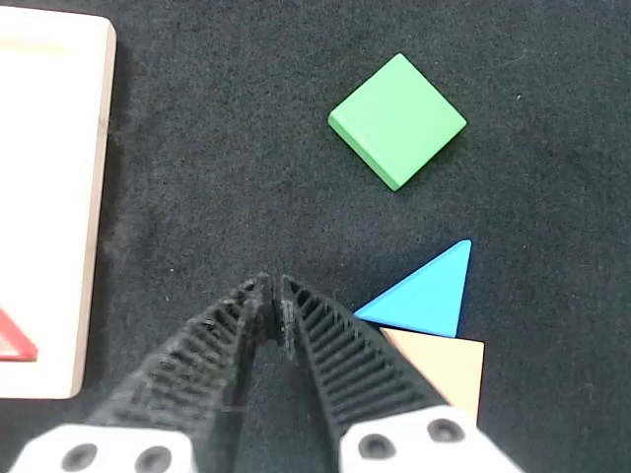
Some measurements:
Depth reading at the light blue triangle located at (x=426, y=294)? Use m. 0.152
How far away from the viewer does the green square located at (x=396, y=120) sit? Use m. 0.158
Please report the distance between the lens and point (x=573, y=418). Use m. 0.158
Please tell me whether point (x=596, y=242) or point (x=216, y=333) is farther from the camera. point (x=596, y=242)
Check: point (x=480, y=288) nearer than 0.26 m to camera? yes
dist point (x=47, y=60) to point (x=480, y=288)? Use m. 0.170
Can you tell how far point (x=221, y=25) is from the camera? Use m. 0.166
need distance the light blue triangle located at (x=426, y=294) to the green square located at (x=396, y=120)
Use m. 0.061
